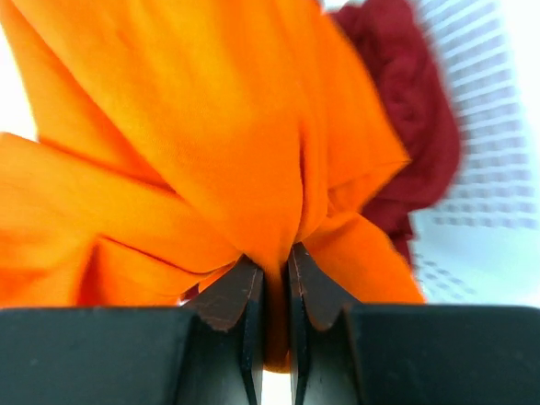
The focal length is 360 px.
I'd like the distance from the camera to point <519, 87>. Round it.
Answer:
About 8 inches.
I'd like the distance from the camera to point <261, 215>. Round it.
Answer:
About 5 inches.
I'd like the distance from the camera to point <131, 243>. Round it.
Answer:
About 6 inches.
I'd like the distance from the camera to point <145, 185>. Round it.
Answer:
About 6 inches.
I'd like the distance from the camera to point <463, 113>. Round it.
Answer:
About 10 inches.
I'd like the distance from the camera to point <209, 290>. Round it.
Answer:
About 4 inches.
